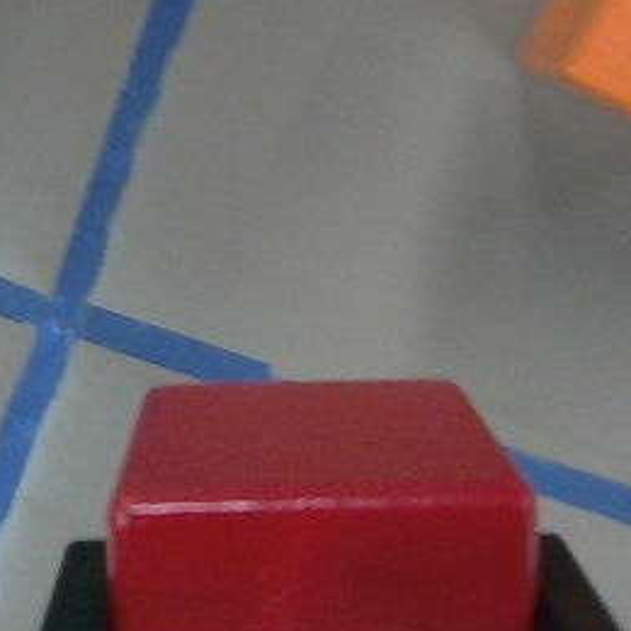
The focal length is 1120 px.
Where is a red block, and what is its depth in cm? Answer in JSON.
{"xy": [323, 542], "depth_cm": 13.3}
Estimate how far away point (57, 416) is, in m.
0.289
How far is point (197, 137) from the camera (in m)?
0.276
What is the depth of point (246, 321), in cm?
28.4
